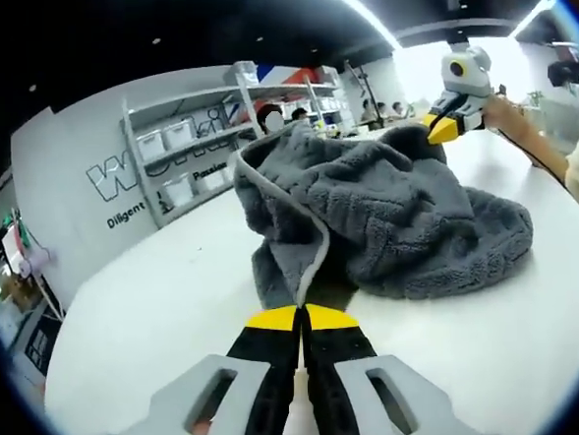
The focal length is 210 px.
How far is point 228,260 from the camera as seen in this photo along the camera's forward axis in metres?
0.283

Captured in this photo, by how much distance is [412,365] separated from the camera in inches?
3.00

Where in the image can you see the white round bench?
(129,313)

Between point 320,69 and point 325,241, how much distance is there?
5560 mm

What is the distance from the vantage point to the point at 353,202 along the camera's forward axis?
135mm

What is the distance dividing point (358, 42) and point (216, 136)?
13.622ft

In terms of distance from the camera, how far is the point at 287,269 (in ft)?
0.500

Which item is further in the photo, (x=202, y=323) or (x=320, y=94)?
(x=320, y=94)

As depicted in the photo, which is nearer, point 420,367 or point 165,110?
point 420,367

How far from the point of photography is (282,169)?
17.6cm

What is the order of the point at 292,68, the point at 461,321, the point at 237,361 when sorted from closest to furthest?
1. the point at 237,361
2. the point at 461,321
3. the point at 292,68

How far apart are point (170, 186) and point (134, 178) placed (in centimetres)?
63.5

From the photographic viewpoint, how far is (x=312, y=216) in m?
0.153

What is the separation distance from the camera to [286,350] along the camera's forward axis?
0.068m

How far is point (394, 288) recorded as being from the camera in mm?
123

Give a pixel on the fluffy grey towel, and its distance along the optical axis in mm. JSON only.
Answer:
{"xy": [394, 224], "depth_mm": 126}

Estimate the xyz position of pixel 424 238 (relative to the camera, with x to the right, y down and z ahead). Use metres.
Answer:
(0.089, 0.014, 0.117)

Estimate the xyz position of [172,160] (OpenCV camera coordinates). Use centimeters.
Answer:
(-149.7, -70.9, 229.0)

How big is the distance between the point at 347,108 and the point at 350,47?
5.357 feet
